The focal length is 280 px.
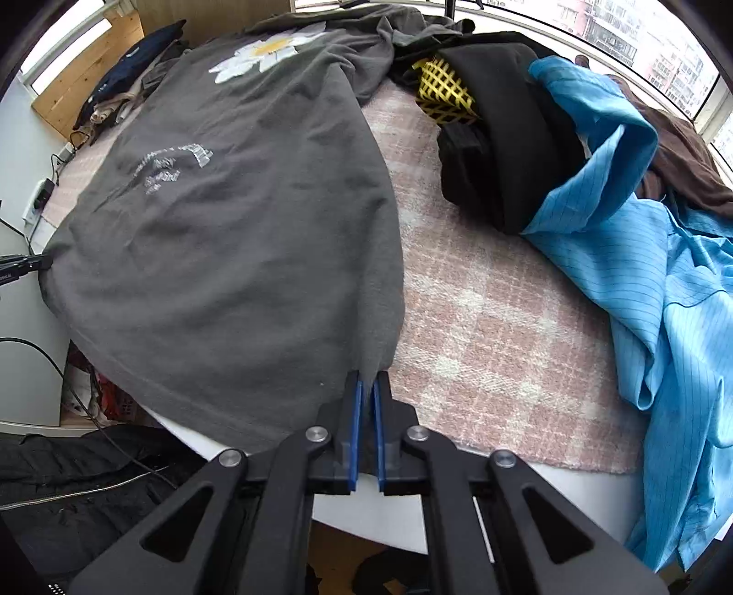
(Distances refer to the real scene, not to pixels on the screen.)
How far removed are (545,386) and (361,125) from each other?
18.9cm

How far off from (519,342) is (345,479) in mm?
108

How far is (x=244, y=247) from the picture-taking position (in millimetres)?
154

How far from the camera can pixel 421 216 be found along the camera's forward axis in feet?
0.500

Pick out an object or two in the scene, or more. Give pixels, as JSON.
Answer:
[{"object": "brown garment", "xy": [678, 155]}, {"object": "bright blue shirt", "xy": [650, 274]}, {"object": "floor", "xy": [336, 553]}]

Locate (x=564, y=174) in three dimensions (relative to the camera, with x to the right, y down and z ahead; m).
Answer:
(0.105, -0.070, 0.111)

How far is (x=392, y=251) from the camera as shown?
0.445 ft

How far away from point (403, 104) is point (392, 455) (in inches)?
9.25

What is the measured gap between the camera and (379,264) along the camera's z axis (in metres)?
0.134

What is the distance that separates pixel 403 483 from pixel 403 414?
29 millimetres

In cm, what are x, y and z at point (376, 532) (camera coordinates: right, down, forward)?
(0.5, 11.4, 10.8)

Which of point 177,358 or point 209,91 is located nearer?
point 177,358

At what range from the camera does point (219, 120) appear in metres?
0.197

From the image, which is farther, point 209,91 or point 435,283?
point 209,91

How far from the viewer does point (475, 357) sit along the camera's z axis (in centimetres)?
12.9

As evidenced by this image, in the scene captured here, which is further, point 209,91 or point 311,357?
point 209,91

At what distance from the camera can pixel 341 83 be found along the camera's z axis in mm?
169

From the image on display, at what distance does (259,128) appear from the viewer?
181 millimetres
